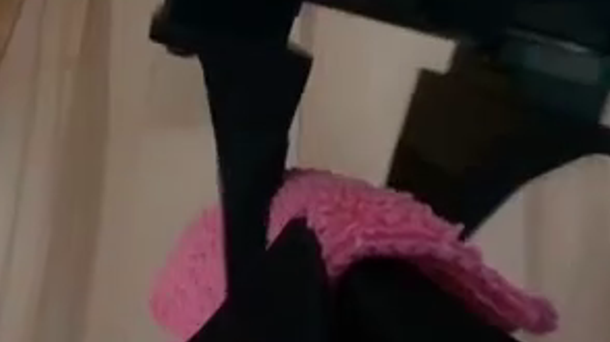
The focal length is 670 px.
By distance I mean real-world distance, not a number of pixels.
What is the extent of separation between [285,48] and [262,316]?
6.2cm

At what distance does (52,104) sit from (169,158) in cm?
7.9

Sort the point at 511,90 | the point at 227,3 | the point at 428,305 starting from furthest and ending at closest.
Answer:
the point at 511,90, the point at 227,3, the point at 428,305

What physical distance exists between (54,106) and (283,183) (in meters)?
0.300

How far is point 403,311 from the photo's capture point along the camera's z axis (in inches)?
2.90

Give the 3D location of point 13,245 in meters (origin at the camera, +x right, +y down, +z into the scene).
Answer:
(-0.165, 0.042, 0.372)

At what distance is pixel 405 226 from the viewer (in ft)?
0.330

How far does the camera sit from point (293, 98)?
0.129 metres

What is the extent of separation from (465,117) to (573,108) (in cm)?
2.9

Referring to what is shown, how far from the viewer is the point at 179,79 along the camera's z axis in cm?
40.3

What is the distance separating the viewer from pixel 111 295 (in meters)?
0.369

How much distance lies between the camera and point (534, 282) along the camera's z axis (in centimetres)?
38.5

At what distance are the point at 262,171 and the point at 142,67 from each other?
29.2cm

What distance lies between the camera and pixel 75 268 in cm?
37.1

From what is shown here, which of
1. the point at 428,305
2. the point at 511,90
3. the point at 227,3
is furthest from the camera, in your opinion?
the point at 511,90

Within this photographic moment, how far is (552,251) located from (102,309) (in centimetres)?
25.4

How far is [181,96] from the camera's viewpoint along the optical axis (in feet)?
1.314

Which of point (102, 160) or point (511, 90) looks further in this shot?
point (102, 160)

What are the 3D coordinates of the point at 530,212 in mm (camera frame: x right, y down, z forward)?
(129, 23, 395)

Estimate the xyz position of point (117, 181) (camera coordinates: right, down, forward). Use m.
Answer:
(-0.109, 0.006, 0.385)

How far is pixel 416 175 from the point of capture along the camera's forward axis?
170mm
